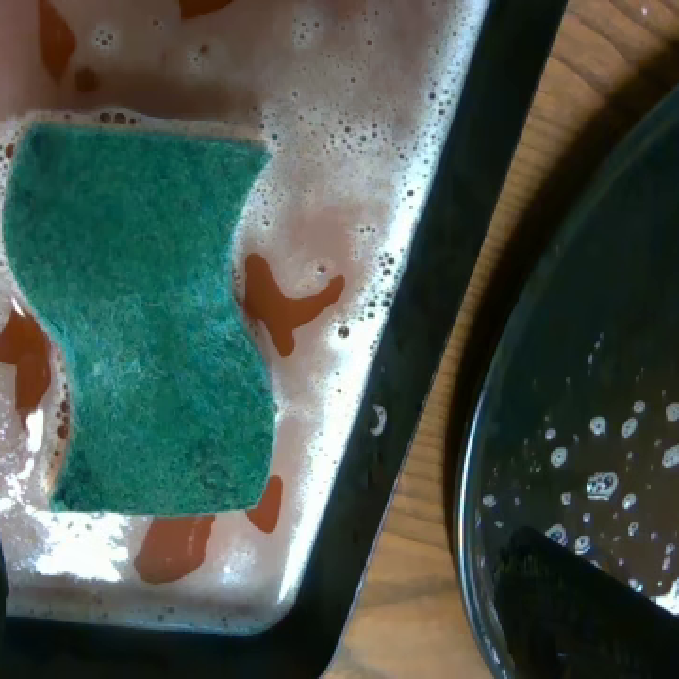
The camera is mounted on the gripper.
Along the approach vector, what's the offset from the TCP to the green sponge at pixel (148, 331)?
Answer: Roughly 3.5 in ahead of the tips.
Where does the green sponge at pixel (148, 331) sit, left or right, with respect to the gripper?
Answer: Left.
